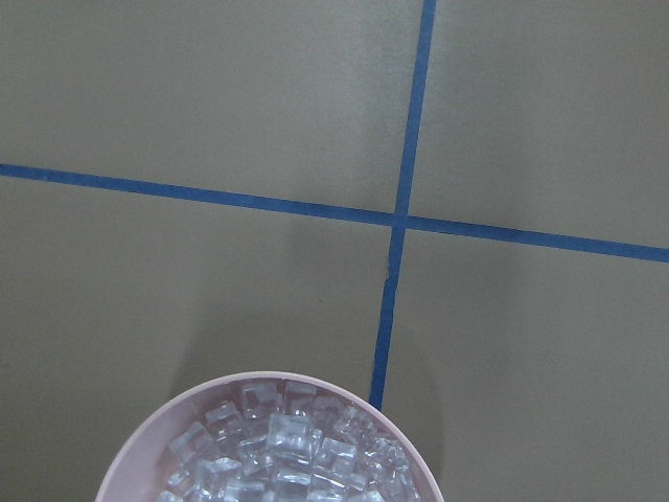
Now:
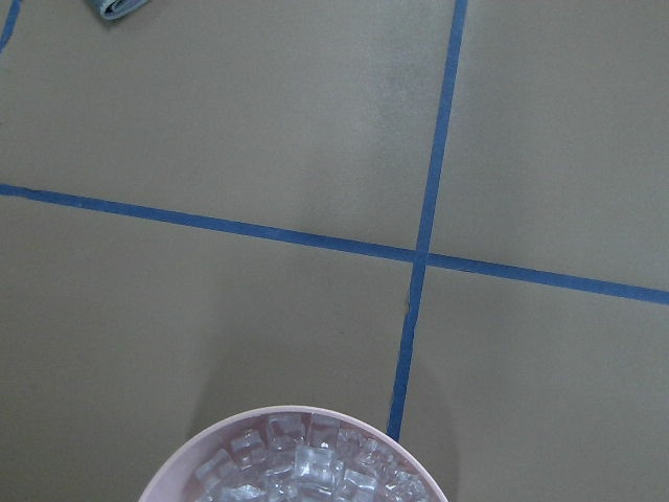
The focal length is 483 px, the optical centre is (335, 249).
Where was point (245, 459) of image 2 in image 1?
[221, 432]
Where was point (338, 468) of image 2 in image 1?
[315, 436]
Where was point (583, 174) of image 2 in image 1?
[566, 128]
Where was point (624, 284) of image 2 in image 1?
[610, 242]
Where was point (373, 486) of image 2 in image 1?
[352, 454]
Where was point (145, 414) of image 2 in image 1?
[120, 390]
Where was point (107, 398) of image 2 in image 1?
[80, 376]
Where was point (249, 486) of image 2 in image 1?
[226, 459]
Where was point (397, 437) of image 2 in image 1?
[380, 405]
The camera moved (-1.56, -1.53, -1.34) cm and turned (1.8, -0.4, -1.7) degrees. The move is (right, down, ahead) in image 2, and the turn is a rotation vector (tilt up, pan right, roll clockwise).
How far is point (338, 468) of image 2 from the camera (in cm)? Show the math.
Same point in image 1: (315, 436)
Lens distortion: small
With the camera's turn undone = (315, 436) rotated by (-1.8, 0.4, 1.7) degrees = (312, 453)
Disparity in x = 312 - 338 = -26 px
Pixels from centre = 312 - 335 = -23 px
Depth = (focal length · move right - pixels from centre · move ahead) / disparity = (483 · (-1.56) - (-23) · (-1.34)) / (-26) = (-753.48 - 30.82) / (-26) = -784.3 / (-26) = 30.2 cm
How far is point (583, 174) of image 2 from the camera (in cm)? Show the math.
Same point in image 1: (566, 128)
Lens distortion: small
With the camera's turn undone = (566, 128) rotated by (-1.8, 0.4, 1.7) degrees = (572, 151)
Disparity in y = 151 - 174 = -23 px
Pixels from centre = 151 - 249 = -98 px
Depth = (focal length · move down - pixels from centre · move ahead) / disparity = (483 · (-1.53) - (-98) · (-1.34)) / (-23) = (-738.99 - 131.32) / (-23) = -870.31 / (-23) = 37.8 cm
